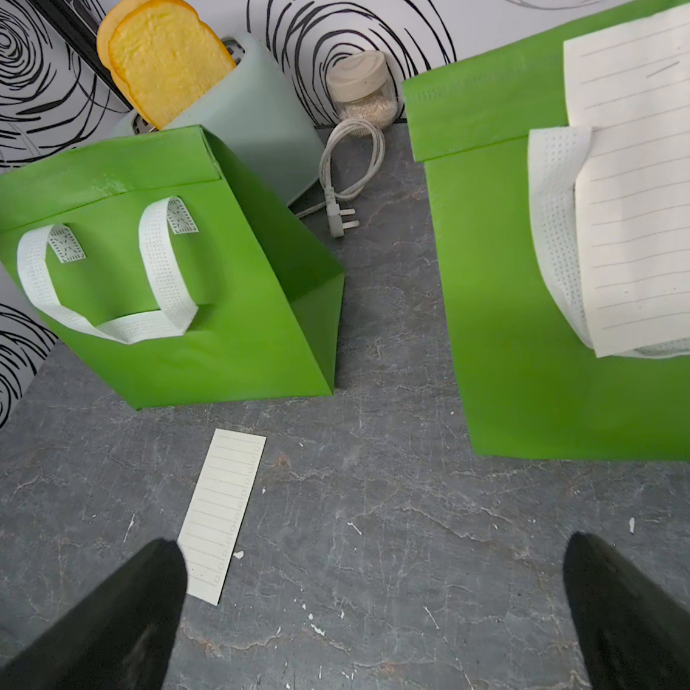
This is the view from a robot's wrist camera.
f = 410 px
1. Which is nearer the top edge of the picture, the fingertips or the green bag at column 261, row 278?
the green bag at column 261, row 278
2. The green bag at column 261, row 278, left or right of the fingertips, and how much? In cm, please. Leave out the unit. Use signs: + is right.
-9.2
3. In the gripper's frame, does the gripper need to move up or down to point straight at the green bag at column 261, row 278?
down
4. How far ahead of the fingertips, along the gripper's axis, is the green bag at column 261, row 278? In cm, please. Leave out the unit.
24.2
